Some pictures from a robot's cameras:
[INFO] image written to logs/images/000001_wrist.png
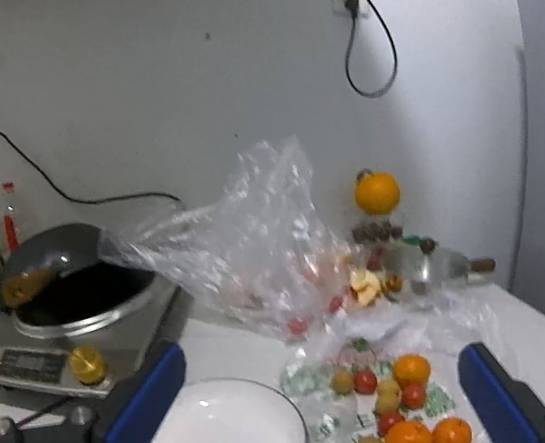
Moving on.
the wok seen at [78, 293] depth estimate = 429 millimetres
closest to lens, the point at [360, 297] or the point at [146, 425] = the point at [146, 425]
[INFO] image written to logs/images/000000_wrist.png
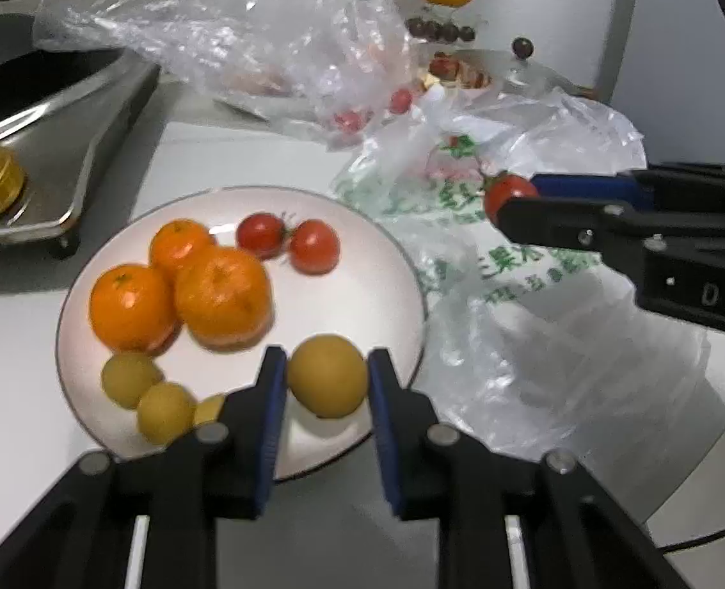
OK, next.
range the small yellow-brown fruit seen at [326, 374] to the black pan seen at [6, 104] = 330 millimetres
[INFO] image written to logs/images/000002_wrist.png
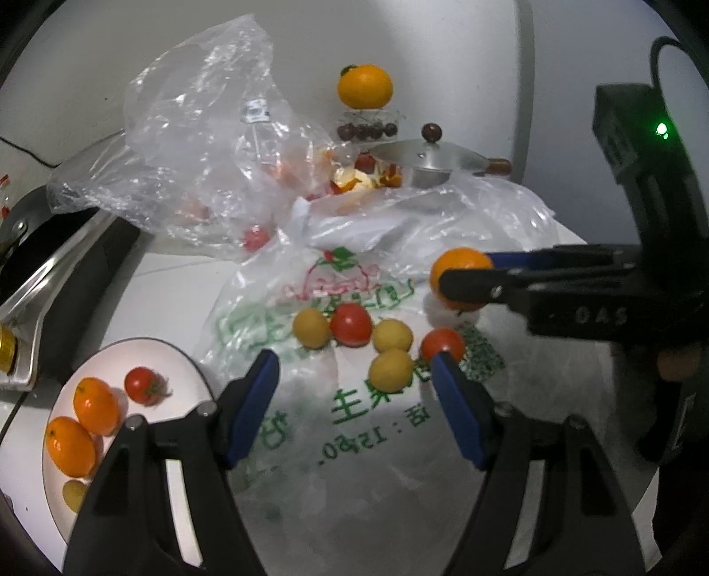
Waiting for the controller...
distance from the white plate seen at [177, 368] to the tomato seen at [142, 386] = 30 millimetres
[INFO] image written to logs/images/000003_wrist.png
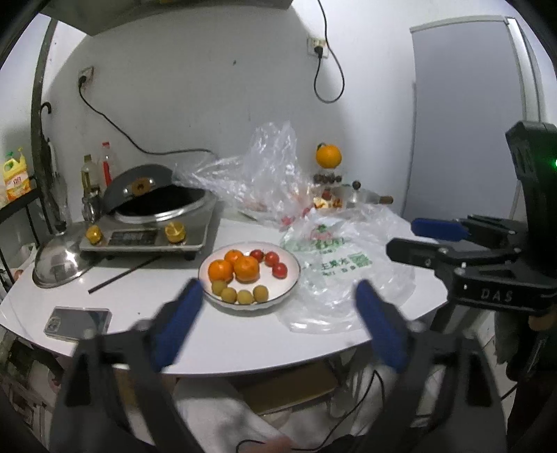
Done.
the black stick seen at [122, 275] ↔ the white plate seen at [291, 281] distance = 356 millimetres
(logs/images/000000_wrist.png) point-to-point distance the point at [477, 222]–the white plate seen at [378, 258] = 114 millimetres
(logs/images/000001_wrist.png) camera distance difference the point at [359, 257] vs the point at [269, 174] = 151 millimetres
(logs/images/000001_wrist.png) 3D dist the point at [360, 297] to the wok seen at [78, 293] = 450 millimetres
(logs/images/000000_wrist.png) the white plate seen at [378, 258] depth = 207 millimetres
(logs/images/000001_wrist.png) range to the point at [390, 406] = 290 millimetres
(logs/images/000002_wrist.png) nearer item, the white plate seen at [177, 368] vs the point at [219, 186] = the white plate seen at [177, 368]
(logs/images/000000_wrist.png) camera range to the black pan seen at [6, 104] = 186 millimetres
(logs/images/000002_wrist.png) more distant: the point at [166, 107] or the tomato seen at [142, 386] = the point at [166, 107]
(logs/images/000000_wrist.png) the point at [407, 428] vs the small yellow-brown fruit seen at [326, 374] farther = the small yellow-brown fruit seen at [326, 374]
